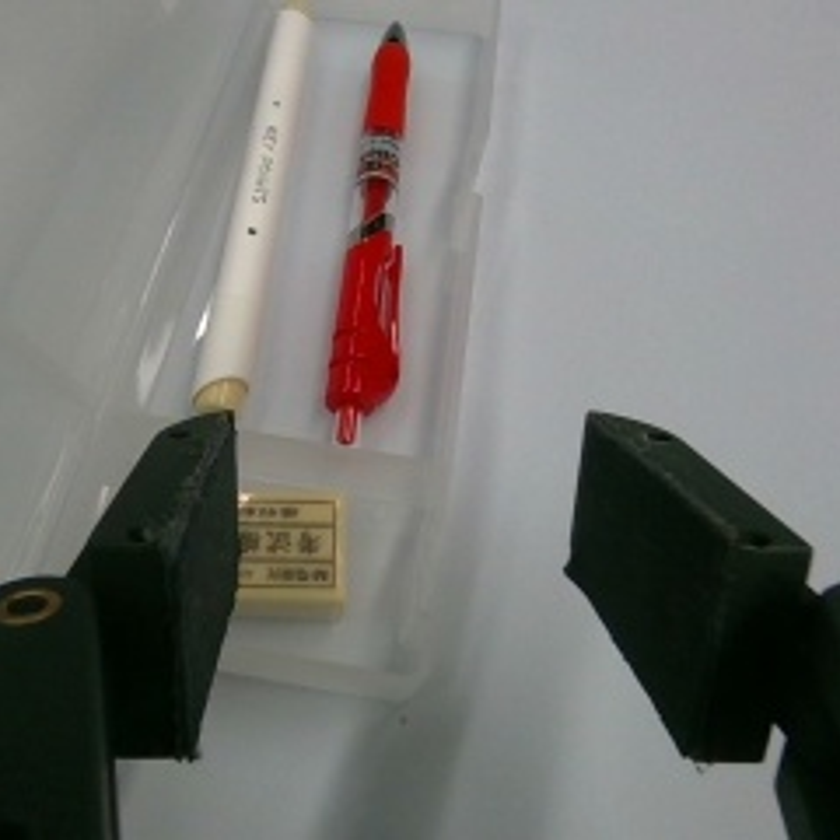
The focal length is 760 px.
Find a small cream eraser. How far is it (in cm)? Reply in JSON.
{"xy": [295, 558], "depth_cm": 14.3}
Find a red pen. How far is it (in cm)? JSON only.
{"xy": [365, 327], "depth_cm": 17.5}
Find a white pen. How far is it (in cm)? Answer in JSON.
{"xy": [236, 306], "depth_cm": 17.7}
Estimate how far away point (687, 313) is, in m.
0.192
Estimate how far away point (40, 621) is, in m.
0.064
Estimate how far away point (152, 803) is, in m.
0.137
